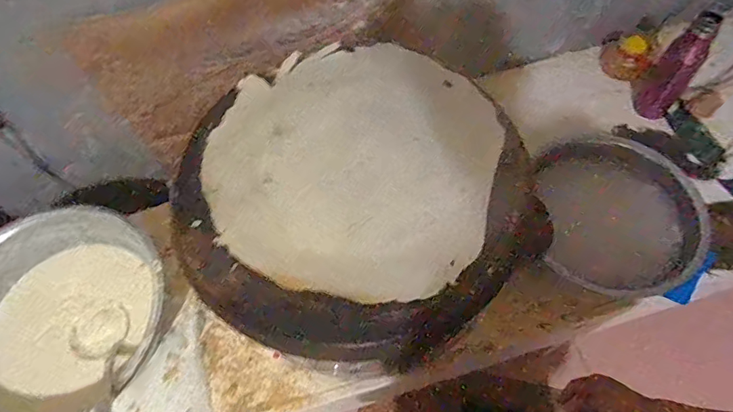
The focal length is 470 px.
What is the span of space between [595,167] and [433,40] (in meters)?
0.43

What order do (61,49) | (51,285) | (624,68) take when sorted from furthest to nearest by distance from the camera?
(624,68) > (51,285) > (61,49)

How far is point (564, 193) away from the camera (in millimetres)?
983

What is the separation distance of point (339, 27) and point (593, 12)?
631 millimetres

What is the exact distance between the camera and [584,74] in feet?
3.82

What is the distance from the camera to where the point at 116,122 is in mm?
1013

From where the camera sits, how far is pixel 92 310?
93.0cm

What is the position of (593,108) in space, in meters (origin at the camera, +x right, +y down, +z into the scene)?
(0.572, -0.247, 1.186)

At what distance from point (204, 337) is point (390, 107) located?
572 millimetres

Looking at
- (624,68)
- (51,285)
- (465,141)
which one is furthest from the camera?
(624,68)

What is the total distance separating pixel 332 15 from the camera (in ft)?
3.02

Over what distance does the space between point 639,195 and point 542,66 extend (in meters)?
0.41

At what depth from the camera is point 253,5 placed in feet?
2.90

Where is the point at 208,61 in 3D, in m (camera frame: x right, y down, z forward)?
(-0.320, -0.293, 0.951)

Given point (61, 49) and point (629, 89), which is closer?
point (61, 49)

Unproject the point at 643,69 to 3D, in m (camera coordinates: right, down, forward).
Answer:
(0.653, -0.322, 1.108)

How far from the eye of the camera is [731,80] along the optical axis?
108.7 cm

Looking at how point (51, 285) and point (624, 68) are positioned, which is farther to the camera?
point (624, 68)

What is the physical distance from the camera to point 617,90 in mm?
1154

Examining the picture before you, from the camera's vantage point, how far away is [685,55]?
41.05 inches

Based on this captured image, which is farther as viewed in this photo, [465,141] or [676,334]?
[676,334]

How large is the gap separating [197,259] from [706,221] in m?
0.95

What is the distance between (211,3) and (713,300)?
110.8 cm
